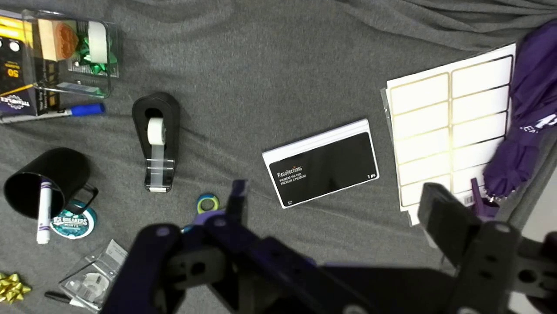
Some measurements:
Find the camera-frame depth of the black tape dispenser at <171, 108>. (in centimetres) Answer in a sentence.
From where the picture was taken, the black tape dispenser at <171, 108> is about 48.7 cm away.
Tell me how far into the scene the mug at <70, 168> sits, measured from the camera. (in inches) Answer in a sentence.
Along the camera's viewing axis, the mug at <70, 168> is 19.9 in out.
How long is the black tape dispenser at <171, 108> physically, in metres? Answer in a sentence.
In real life, the black tape dispenser at <171, 108> is about 0.159 m long.
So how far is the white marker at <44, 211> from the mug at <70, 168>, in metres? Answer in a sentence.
Taking depth into account, the white marker at <44, 211> and the mug at <70, 168> are 0.073 m apart.
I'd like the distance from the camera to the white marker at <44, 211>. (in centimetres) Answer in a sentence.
The white marker at <44, 211> lies at roughly 47.4 cm from the camera.
